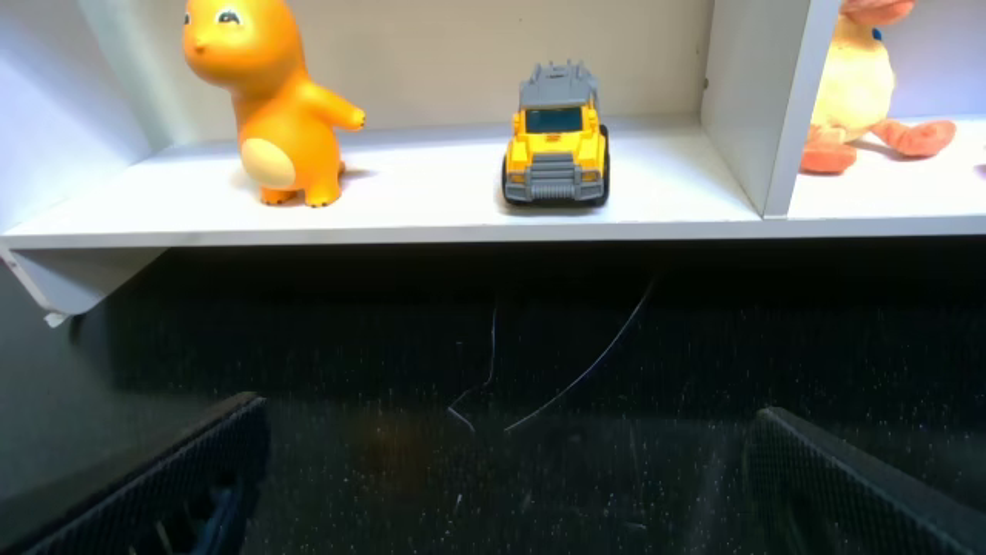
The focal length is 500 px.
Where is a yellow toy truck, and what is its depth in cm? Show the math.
Pixel: (556, 161)
Opposite edges: (555, 200), (557, 64)
Apparent size = sqrt((557 - 555)**2 + (200 - 64)**2) = 136 px
Actual size ~ 8.2 cm
Distance from the camera = focal length * actual size / apparent size = 500 * 8.2 / 136 = 30.1 cm
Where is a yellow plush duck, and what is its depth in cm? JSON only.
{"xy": [857, 76], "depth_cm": 30.9}
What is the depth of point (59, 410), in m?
0.344
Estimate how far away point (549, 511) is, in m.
0.245
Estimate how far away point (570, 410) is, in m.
0.296
